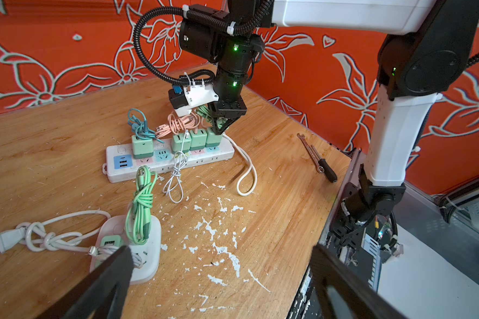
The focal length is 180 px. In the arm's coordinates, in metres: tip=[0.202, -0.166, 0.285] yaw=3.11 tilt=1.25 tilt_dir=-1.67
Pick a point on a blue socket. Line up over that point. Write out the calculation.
Blue socket: at (160, 156)
Where the gripper would land: (182, 314)
Offset right in the picture ~ -0.089 m
Offset up in the picture ~ 0.264 m
Picture right, in the arm's axes = (cos(yaw), sin(yaw)) = (cos(3.11), sin(3.11)) = (-1.000, 0.032)
Picture up, in the arm's axes = (-sin(yaw), cos(yaw)) = (-0.032, -1.000)
Move = offset right * picture right + offset up * picture up = -0.089 * (-1.000, 0.032) + 0.264 * (-0.032, -1.000) = (0.081, -0.267) m
Goal = tip + move = (0.202, -0.166) + (0.081, -0.267) = (0.283, -0.433) m
Distance to move = sqrt(0.081**2 + (-0.267)**2) = 0.279 m
Lined up before the move (within 0.02 m)? 0.279 >= 0.02, so no
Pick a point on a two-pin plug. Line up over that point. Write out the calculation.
Two-pin plug: at (2, 240)
Where the gripper would land: (182, 314)
Offset right in the picture ~ -0.279 m
Offset up in the picture ~ 0.075 m
Picture right, in the arm's axes = (cos(yaw), sin(yaw)) = (cos(3.11), sin(3.11)) = (-1.000, 0.032)
Picture up, in the arm's axes = (-sin(yaw), cos(yaw)) = (-0.032, -1.000)
Move = offset right * picture right + offset up * picture up = -0.279 * (-1.000, 0.032) + 0.075 * (-0.032, -1.000) = (0.277, -0.084) m
Goal = tip + move = (0.202, -0.166) + (0.277, -0.084) = (0.479, -0.250) m
Distance to move = sqrt(0.277**2 + (-0.084)**2) = 0.289 m
Lined up before the move (within 0.02 m)? 0.289 >= 0.02, so no
